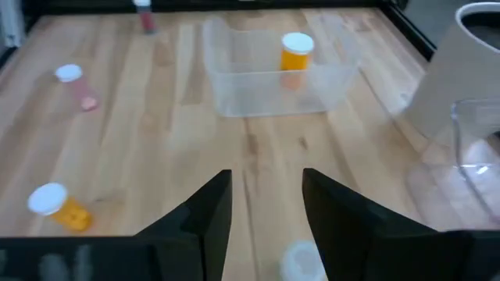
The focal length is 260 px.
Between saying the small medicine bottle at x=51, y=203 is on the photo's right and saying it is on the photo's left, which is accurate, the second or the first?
The second
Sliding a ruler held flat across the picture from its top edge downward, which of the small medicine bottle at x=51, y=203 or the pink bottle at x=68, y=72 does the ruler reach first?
The pink bottle
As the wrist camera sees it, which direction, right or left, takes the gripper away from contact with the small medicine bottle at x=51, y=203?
Right
